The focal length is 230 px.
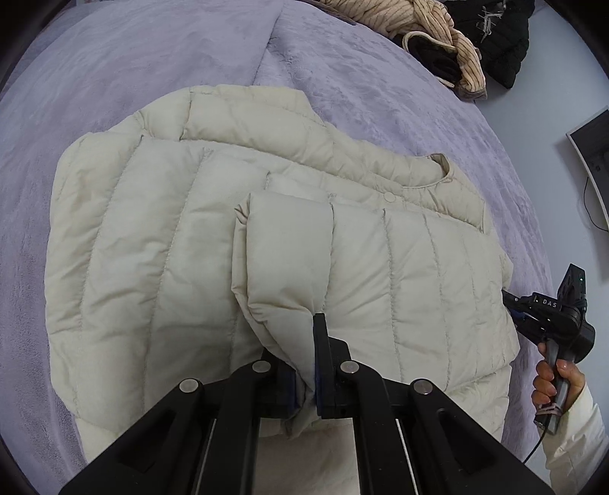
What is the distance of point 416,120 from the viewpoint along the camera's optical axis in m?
0.27

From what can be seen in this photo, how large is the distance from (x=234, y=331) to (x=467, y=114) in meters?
0.69

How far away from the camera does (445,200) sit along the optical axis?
0.20 m

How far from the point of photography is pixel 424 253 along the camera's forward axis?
0.15m

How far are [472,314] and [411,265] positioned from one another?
0.09m

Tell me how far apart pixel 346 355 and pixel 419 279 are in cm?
8.8

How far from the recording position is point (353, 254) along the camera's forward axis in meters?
0.13

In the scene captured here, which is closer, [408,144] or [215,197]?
[215,197]

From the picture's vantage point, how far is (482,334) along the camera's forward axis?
16.6cm

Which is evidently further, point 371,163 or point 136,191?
point 371,163

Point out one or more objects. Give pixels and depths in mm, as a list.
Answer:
- cream puffer jacket (160, 266): 92 mm

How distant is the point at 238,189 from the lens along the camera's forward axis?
0.12 m

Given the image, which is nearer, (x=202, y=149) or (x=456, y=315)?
(x=202, y=149)

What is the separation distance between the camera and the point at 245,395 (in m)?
0.06

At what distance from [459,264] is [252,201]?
0.17 meters

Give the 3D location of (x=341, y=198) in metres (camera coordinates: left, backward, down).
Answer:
(-0.023, -0.153, -0.041)

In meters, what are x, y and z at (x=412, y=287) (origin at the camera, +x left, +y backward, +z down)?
(-0.068, -0.140, 0.018)

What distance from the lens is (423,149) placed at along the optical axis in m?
0.24
